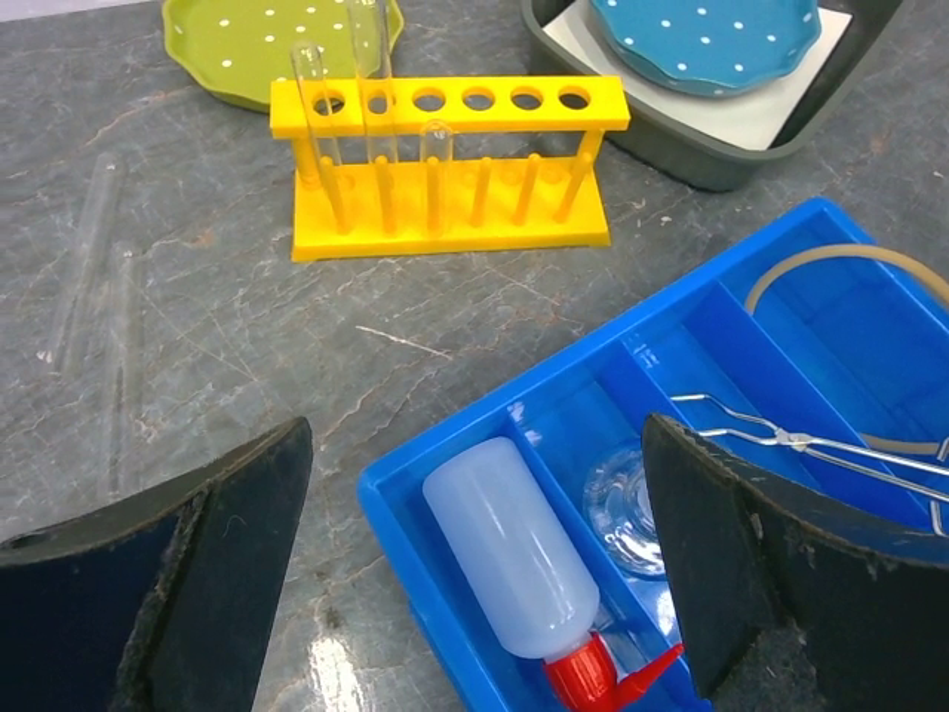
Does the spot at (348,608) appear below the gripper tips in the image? Yes.
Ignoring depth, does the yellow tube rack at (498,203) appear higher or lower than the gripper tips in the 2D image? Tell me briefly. The yellow tube rack at (498,203) is higher in the 2D image.
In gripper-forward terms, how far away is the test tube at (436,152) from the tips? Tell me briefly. About 24.0 centimeters along the axis.
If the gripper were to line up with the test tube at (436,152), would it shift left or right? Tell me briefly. Should be left.
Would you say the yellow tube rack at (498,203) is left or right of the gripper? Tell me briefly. Right, I think.
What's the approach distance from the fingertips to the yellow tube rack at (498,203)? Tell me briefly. About 28.7 centimeters along the axis.
